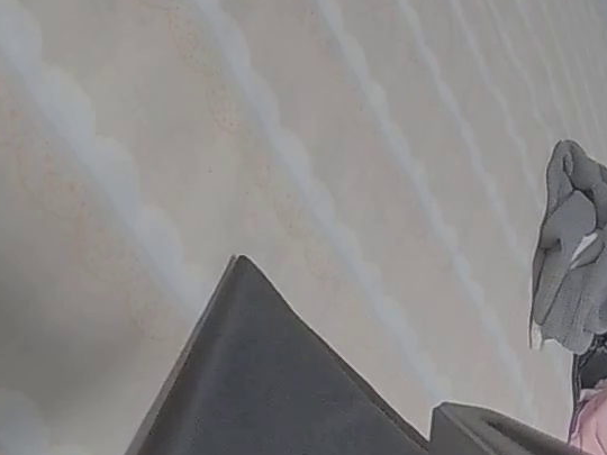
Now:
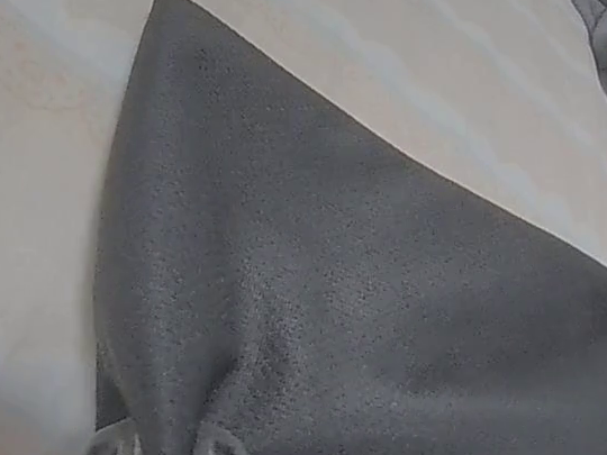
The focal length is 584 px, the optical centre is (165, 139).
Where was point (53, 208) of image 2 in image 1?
[143, 413]
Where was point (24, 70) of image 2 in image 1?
[147, 316]
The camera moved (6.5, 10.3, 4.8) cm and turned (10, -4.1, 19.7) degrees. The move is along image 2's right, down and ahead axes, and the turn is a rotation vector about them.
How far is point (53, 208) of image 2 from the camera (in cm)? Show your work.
Same point in image 1: (143, 413)
Lens distortion: too large to triangulate
Depth by eye ≈ 11.8 cm
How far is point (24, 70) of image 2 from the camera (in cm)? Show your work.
Same point in image 1: (147, 316)
Lens distortion: small
Corrected for the turn = (147, 316) rotated by (-10, 4.1, -19.7) degrees = (272, 422)
Parallax in y = 422 - 70 = 352 px
Pixels from centre = 422 - 139 = 283 px
Depth = (focal length × move down - pixels from centre × move ahead) / parallax = (584 × 10.3 - 283 × 4.8) / 352 = (6015.2 - 1358.4) / 352 = 4656.8 / 352 = 13.2 cm
